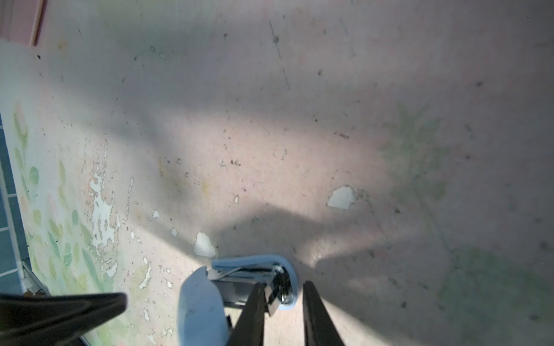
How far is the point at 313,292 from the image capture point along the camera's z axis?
85 mm

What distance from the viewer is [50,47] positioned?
7.75 inches

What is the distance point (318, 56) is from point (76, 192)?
29.8 centimetres

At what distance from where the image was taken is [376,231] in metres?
0.082

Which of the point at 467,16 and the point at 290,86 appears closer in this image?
the point at 467,16

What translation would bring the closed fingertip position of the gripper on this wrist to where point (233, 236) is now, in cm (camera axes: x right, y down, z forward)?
(-2.9, -1.8, 2.7)

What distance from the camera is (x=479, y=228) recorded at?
0.220 feet

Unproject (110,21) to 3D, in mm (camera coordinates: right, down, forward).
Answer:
(-127, -111, 145)

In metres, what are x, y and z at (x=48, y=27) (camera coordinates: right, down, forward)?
(-0.226, -0.140, 0.191)

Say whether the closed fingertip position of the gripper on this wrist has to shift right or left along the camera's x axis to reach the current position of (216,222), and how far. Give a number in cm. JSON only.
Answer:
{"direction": "left", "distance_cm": 4.1}

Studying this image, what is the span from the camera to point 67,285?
11.80 inches

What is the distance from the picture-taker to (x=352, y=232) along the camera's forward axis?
0.287 feet

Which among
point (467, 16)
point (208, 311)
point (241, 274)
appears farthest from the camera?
point (241, 274)

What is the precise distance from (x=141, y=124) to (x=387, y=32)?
164 millimetres

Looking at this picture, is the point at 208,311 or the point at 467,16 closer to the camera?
the point at 467,16

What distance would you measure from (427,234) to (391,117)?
4.4 cm

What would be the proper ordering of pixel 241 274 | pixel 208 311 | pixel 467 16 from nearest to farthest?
pixel 467 16 → pixel 208 311 → pixel 241 274

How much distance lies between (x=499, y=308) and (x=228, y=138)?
131 millimetres

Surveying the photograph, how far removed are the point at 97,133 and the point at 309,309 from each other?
0.745 ft

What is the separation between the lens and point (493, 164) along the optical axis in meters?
0.063

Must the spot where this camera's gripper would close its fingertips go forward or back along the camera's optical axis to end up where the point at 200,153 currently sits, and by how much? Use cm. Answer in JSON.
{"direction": "forward", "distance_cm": 2.9}

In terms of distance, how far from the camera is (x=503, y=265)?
66mm

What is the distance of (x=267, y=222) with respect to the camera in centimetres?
10.7

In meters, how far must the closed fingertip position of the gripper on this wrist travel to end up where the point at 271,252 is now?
0.020

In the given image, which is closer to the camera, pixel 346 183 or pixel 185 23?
pixel 346 183

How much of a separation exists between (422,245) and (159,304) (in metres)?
0.210

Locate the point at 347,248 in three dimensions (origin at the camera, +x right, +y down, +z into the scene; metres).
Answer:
(0.030, 0.029, 0.089)
